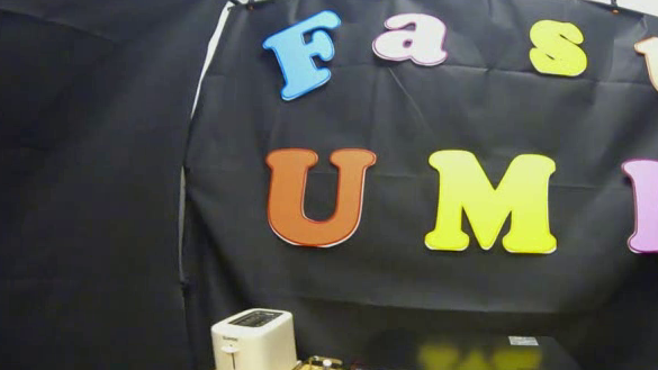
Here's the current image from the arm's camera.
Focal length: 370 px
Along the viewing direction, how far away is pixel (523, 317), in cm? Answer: Maybe 71.0 cm.
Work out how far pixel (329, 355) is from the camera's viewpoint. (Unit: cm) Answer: Around 84.0 cm.
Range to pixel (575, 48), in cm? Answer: About 83.2 cm.
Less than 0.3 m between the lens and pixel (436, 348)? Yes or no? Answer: No.
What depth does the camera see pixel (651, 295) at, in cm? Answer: It's 59.5 cm away.
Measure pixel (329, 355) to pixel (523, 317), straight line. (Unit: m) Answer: 0.514 m
